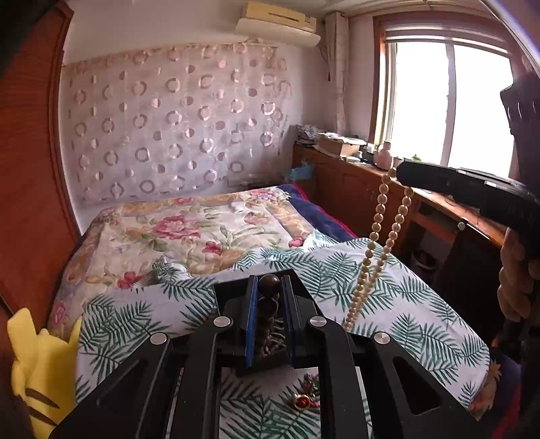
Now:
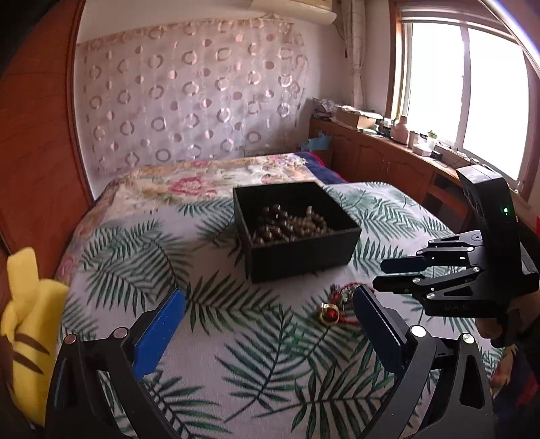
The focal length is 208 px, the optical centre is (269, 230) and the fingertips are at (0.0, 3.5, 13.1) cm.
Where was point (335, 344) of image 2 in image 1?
[306, 423]
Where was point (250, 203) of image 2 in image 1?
[229, 295]
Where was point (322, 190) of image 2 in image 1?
[300, 280]
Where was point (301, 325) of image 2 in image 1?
[278, 411]
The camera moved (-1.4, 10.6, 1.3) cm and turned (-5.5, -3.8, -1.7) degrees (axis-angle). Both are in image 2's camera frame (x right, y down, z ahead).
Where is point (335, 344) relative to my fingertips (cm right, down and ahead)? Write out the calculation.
Same point in image 1: (306, 423)
Lens distortion: too large to triangulate
Estimated depth ≈ 16.7 cm
Right of the camera ≈ 6.2 cm
Down from the camera ≈ 10.7 cm
Offset = (right, down, depth) − fingertips = (6.2, 10.7, 16.7) − (0.0, 3.5, 13.1) = (6.2, 7.2, 3.6) cm
If I closed now, would that point be between the fingertips? no
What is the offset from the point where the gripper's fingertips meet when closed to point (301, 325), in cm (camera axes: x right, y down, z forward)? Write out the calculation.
Same point in image 1: (278, 411)
Lens distortion: too large to triangulate
Estimated depth ≈ 18.4 cm
Right of the camera ≈ 3.1 cm
Down from the camera ≈ 9.2 cm
Offset = (right, down, depth) − fingertips = (3.1, 9.2, 18.4) − (0.0, 3.5, 13.1) = (3.1, 5.7, 5.3) cm
If I closed now, would that point be between the fingertips? no
